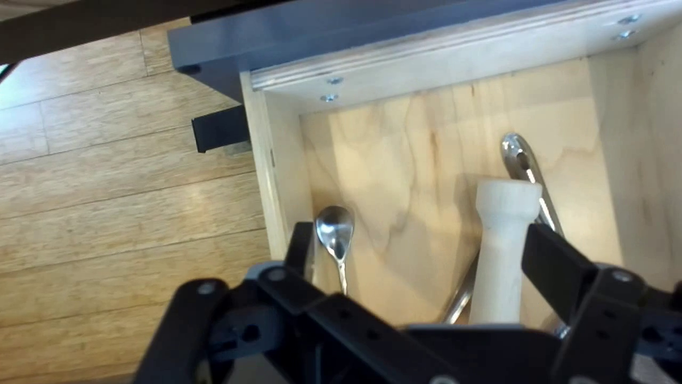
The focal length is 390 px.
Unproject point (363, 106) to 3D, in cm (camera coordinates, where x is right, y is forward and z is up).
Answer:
(1.5, 29.8, 6.6)

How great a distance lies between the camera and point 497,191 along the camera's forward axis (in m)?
0.259

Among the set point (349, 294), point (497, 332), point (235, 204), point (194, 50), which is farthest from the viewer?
point (235, 204)

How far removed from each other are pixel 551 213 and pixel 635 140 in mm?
76

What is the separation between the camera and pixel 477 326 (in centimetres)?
9.8

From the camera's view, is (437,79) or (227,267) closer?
(437,79)

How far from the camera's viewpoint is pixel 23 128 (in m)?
1.009

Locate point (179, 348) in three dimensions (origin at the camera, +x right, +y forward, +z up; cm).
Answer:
(-3.6, 8.6, -3.4)

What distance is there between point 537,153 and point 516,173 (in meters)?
0.021

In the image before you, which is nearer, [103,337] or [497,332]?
[497,332]

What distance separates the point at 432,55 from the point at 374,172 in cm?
10.2

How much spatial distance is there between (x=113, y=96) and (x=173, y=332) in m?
1.082

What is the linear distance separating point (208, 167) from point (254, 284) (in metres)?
0.891

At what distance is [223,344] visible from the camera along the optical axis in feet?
0.358

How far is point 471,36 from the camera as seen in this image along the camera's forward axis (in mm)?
212

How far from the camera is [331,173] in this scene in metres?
0.304

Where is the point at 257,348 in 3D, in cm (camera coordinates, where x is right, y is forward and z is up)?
(-2.6, 11.7, -4.6)

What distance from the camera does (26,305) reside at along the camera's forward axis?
39.73 inches

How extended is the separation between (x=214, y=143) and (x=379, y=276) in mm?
782

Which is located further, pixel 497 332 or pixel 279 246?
pixel 279 246

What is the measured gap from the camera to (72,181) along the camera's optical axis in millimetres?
990

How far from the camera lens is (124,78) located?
98.7 centimetres

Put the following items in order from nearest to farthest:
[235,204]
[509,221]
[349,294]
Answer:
1. [509,221]
2. [349,294]
3. [235,204]
